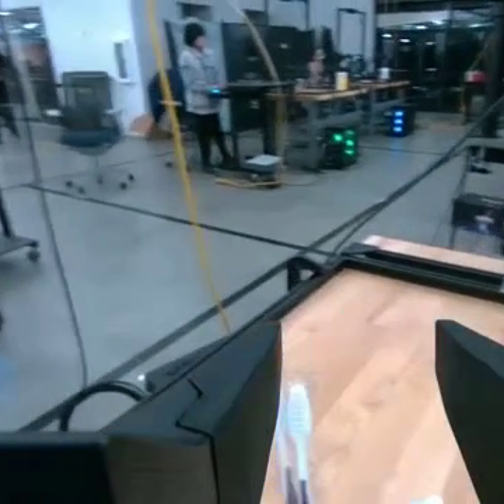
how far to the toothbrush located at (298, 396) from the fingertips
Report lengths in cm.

16.2 centimeters

